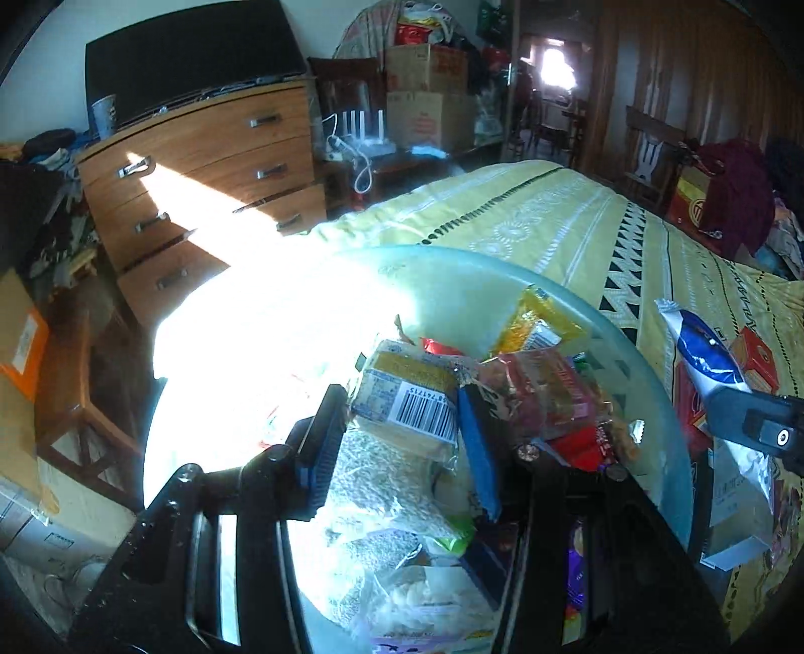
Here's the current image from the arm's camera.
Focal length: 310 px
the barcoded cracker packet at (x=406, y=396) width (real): 0.04 m
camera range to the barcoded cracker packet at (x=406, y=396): 0.11 m
